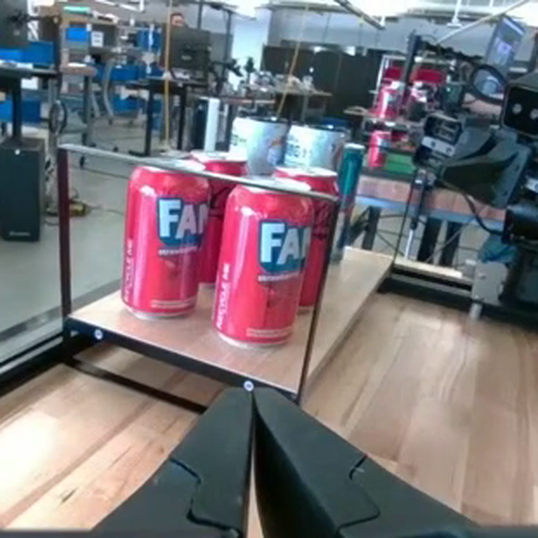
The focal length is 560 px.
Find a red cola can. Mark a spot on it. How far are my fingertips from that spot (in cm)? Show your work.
Where the fingertips would meet: at (253, 415), depth: about 11.0 cm
Red cola can: at (169, 193), depth: about 42.3 cm
Ahead = object depth - fingertip depth = 42.3 - 11.0 = 31.3 cm
Right of the fingertips: about -3.5 cm
Down from the fingertips: about -11.2 cm
Straight-line distance = sqrt(ahead^2 + right^2 + down^2) = sqrt(31.3^2 + (-3.5)^2 + (-11.2)^2) = 33.4 cm
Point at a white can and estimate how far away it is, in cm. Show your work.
Pixel: (257, 144)
Opposite edges: (231, 146), (285, 146)
Span in the image = 285 - 231 = 54 px
Actual span: about 5.5 cm
Depth = focal length * actual span / span in the image = 560 * 5.5 / 54 = 57.0 cm
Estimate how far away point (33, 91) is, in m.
4.74
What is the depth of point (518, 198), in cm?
52.6
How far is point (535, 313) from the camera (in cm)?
66.1
